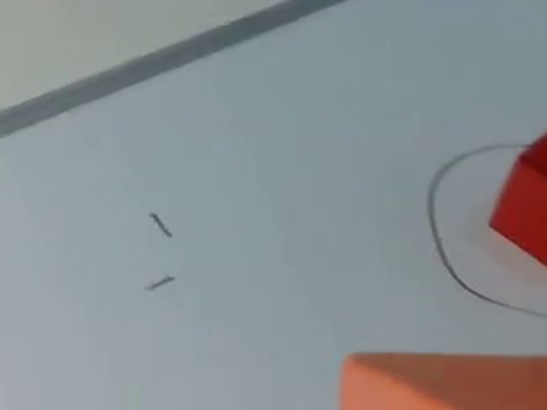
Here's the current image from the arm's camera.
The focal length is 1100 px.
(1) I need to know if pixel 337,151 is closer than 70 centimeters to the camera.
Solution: yes
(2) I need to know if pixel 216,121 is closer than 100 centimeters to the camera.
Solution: yes
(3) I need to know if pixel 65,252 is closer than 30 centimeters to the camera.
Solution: no
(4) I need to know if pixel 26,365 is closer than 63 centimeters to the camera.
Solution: yes
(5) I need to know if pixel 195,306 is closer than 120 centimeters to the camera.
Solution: yes
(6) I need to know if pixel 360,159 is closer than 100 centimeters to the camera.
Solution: yes
